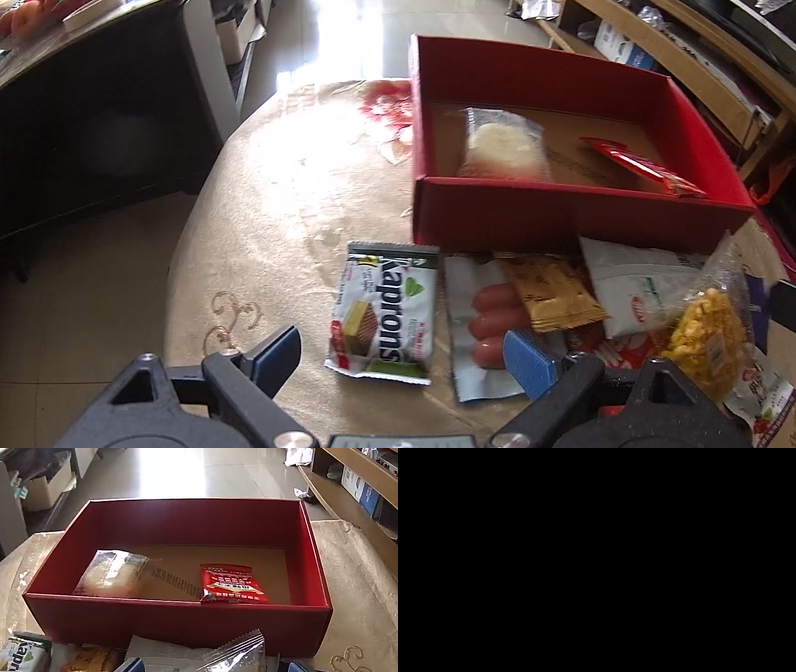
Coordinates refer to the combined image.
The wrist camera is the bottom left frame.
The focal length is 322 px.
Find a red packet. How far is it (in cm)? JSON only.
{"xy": [234, 585], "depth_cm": 30.7}
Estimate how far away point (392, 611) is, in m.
0.333
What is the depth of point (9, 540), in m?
0.533
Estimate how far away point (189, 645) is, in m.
0.289
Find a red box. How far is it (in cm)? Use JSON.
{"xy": [177, 620], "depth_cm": 26.7}
